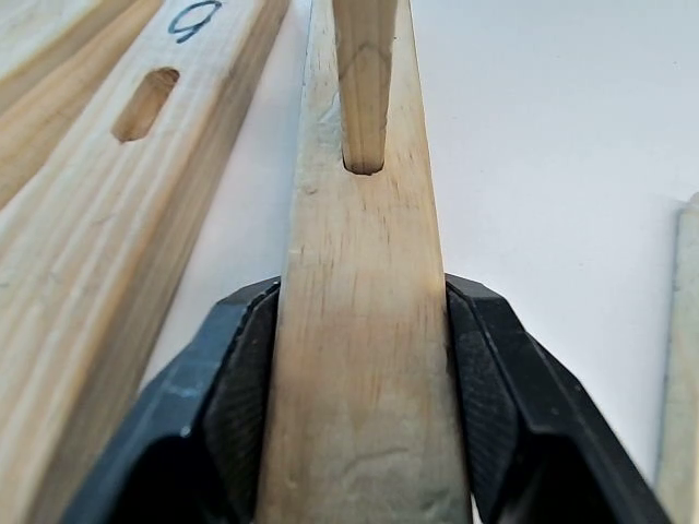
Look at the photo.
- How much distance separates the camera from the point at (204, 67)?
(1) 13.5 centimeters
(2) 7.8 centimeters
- 1
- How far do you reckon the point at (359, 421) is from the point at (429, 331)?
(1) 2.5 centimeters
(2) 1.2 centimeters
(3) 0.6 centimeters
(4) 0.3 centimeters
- 1
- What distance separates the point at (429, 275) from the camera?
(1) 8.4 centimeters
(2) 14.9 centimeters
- 1
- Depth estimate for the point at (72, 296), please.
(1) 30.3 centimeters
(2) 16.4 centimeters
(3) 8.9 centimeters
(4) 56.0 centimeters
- 3
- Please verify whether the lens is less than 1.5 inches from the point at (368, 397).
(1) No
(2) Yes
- 1
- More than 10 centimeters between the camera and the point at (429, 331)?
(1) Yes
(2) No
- 2
